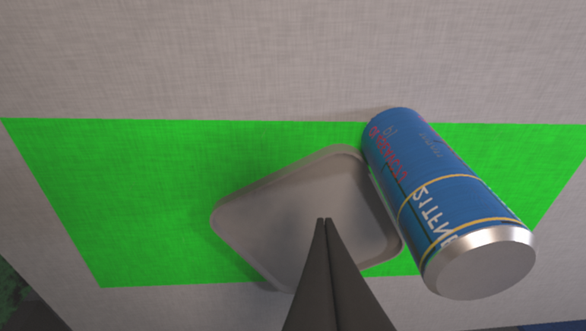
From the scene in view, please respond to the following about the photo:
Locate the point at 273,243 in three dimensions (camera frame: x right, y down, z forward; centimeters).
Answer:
(-2.0, 8.1, 30.5)

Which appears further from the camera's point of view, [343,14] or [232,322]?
[232,322]

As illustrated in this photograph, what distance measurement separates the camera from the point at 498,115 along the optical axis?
0.776ft

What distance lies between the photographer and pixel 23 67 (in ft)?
0.657

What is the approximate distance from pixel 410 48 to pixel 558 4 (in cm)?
10.0

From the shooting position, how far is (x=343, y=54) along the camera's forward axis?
0.204 metres

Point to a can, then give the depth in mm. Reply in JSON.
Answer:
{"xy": [445, 210], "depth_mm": 134}

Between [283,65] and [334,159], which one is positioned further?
[334,159]

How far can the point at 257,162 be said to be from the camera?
251 mm

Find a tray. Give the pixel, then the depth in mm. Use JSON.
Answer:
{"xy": [293, 207], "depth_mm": 278}

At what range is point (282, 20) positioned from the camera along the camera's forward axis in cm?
19.0

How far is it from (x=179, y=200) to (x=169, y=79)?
11.1cm

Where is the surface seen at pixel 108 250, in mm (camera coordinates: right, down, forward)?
(-186, 87, 302)

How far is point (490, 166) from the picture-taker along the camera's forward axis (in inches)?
10.45

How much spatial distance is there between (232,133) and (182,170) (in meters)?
0.057

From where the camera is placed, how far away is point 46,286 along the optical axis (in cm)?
33.0

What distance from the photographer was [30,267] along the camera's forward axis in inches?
12.24

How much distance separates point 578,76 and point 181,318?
48.3 centimetres

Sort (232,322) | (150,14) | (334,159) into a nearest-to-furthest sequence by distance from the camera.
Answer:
(150,14), (334,159), (232,322)
